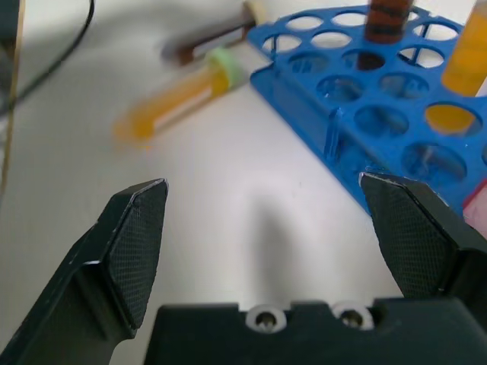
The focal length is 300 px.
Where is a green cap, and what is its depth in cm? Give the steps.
Position in the image: (218, 57)
Edges: (213, 50), (240, 83)
Span in pixels = sqrt((240 - 213)^2 + (83 - 50)^2) = 43 px
True span ≈ 3.4 cm
Depth = focal length * true span / span in pixels = 300 * 3.4 / 43 = 23.7 cm
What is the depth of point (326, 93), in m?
0.187
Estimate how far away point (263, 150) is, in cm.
20.5
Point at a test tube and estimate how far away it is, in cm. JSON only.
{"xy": [190, 46], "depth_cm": 27.9}
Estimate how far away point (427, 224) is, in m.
0.067
